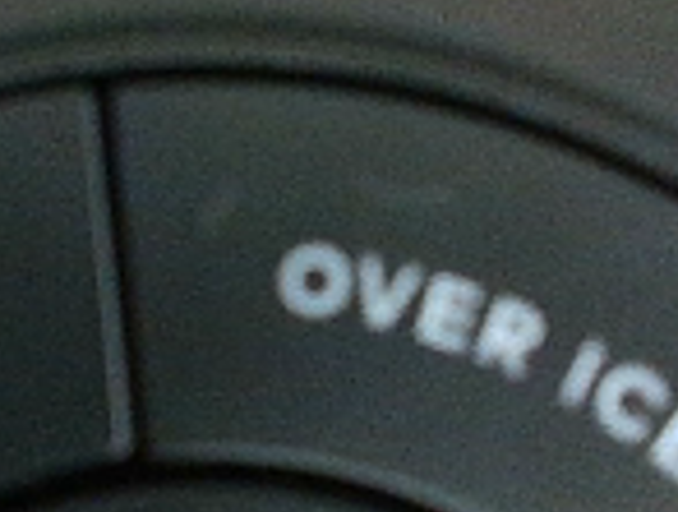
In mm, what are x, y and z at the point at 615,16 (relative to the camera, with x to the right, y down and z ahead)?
(10, -8, 49)

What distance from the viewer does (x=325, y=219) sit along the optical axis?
4.8 cm

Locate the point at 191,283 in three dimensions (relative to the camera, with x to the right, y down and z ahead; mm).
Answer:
(-5, 1, 48)

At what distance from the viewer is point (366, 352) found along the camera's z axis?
0.048 metres

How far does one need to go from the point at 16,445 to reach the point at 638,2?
2.6cm

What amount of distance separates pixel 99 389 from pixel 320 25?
15 millimetres

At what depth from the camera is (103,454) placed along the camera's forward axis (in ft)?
0.155

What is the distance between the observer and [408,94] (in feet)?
0.159

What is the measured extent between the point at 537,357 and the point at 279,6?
0.015 meters

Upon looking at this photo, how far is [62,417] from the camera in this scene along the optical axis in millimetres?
47

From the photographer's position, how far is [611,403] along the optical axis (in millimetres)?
48

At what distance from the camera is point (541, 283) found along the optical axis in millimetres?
48

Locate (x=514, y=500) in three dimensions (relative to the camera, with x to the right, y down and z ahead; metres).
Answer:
(0.006, 0.008, 0.048)

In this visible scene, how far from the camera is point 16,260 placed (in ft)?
0.155

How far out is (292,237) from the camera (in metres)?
0.048
